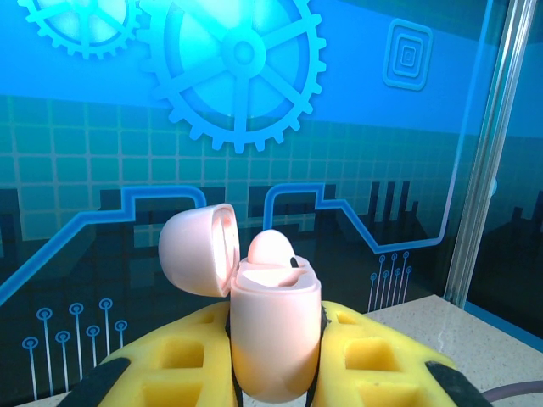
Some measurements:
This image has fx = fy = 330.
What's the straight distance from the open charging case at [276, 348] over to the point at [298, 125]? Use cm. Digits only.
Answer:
50.8
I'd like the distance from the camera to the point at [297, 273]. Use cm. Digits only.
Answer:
8.1
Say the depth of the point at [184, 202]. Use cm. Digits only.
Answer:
49.1
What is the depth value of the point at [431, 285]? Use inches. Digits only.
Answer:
32.3
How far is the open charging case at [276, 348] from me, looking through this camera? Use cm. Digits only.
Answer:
6.8
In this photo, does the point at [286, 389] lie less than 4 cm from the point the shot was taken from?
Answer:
no
